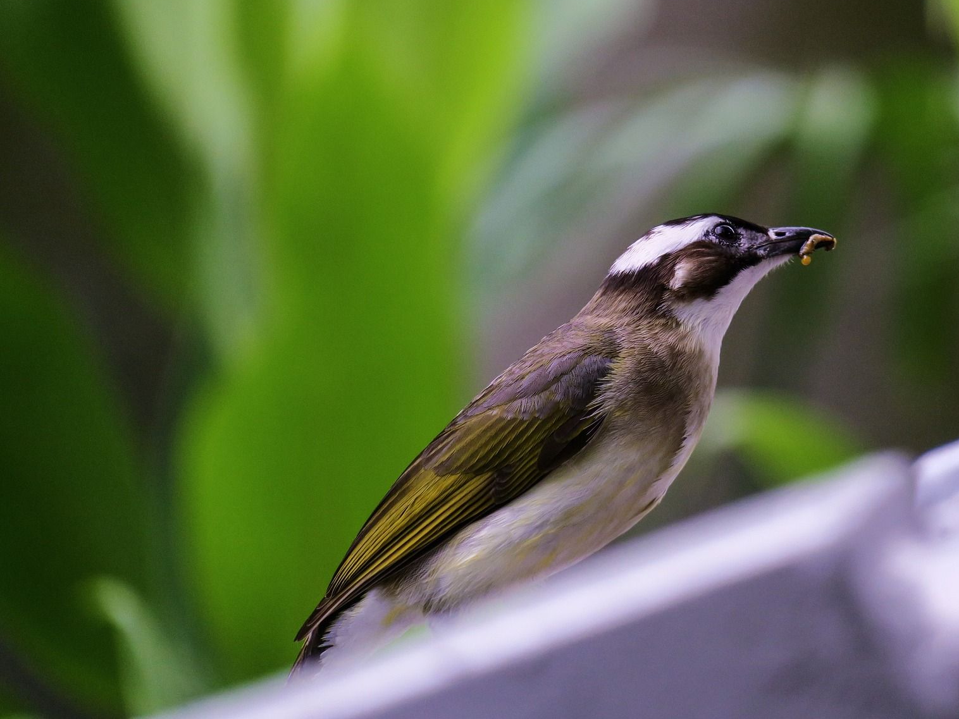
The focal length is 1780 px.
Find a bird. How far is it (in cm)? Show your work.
Location: (555, 439)
Endpoints: (293, 672), (810, 227)
Apparent span = sqrt((810 - 293)^2 + (672 - 227)^2) = 682 px
Real span: about 14.5 cm
Distance from the camera = focal length * real span / apparent span = 1780 * 14.5 / 682 = 37.8 cm
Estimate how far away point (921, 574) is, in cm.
29.1
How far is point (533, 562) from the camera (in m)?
0.356
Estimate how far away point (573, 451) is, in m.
0.375
